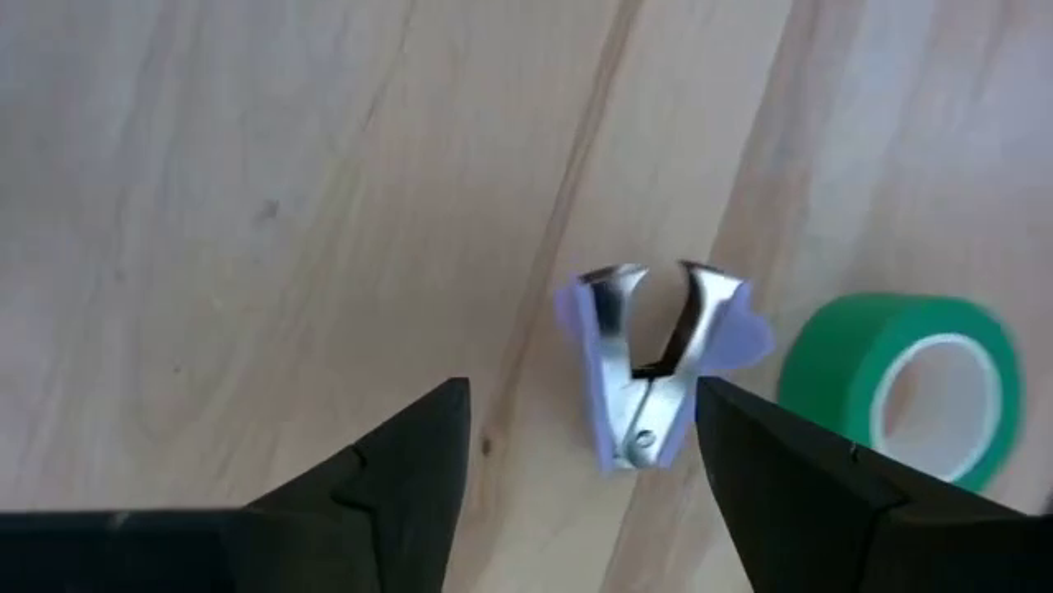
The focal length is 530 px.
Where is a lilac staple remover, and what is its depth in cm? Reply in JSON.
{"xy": [663, 364], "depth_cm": 12.9}
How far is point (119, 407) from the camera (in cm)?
11.1
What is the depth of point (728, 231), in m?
0.14
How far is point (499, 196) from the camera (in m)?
0.13
